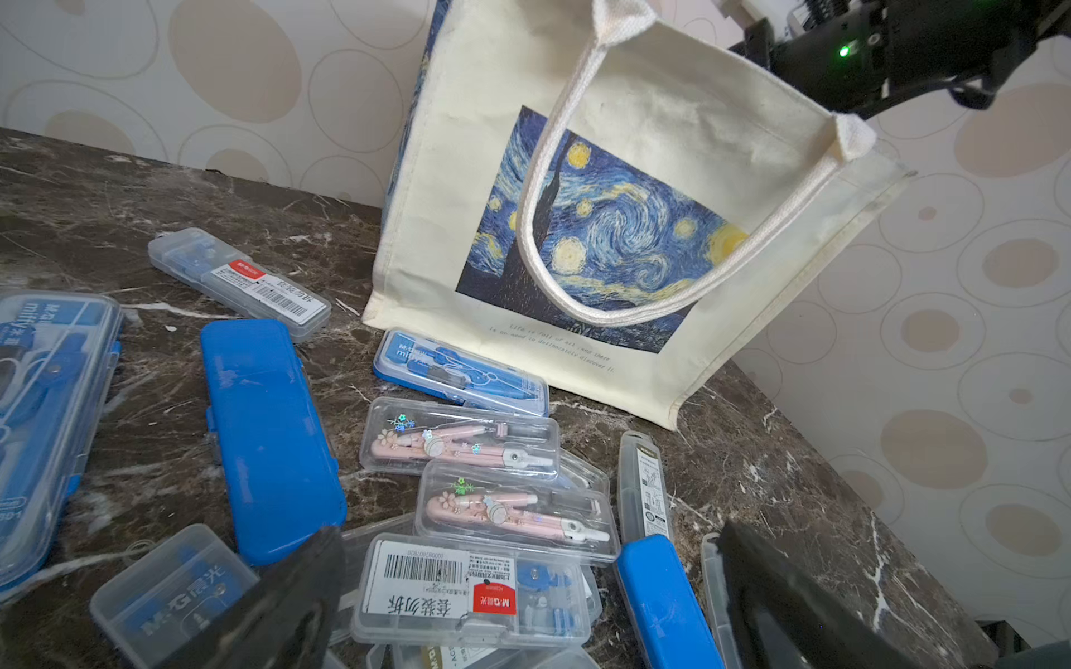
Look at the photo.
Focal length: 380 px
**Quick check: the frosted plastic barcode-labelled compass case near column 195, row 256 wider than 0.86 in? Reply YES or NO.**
YES.

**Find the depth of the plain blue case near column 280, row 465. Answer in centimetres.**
21.3 cm.

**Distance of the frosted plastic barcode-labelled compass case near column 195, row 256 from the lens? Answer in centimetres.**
28.7 cm.

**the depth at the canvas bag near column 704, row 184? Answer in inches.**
10.8 in.

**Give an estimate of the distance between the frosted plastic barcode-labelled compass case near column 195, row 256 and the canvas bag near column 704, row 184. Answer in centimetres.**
38.8 cm.

